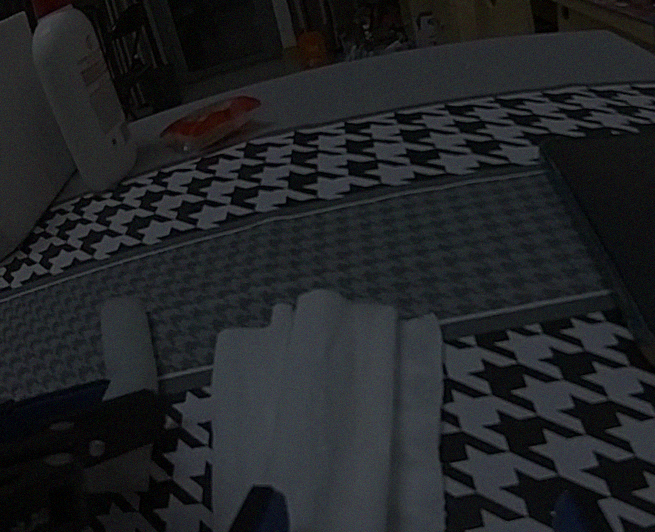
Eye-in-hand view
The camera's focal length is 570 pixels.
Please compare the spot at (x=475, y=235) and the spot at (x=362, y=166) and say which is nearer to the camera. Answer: the spot at (x=475, y=235)
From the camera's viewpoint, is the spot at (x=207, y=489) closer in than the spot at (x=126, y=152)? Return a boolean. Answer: true
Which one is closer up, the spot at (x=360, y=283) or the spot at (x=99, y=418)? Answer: the spot at (x=99, y=418)
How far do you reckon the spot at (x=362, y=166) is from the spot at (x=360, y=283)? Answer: 113 millimeters
